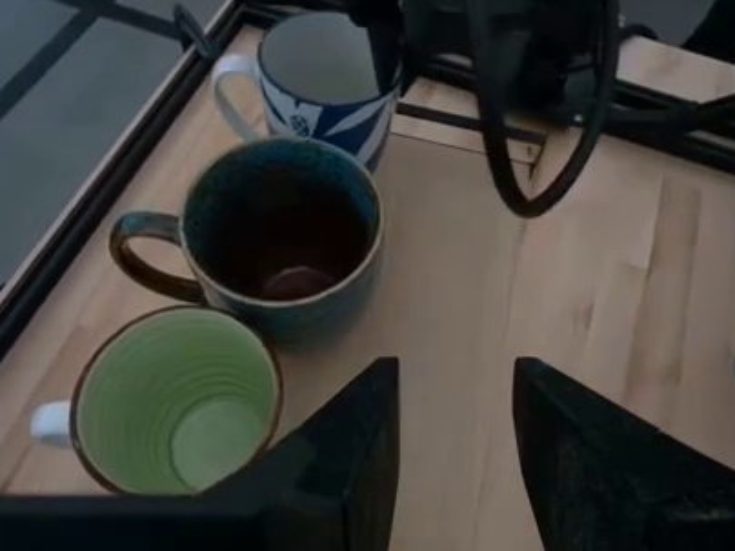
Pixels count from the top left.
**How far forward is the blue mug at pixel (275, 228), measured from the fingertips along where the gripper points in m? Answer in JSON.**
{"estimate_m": 0.242}

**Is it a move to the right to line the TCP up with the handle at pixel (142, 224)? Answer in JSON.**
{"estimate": false}

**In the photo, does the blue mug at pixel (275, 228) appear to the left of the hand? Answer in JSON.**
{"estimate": true}

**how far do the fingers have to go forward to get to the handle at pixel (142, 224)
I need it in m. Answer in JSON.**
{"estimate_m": 0.185}

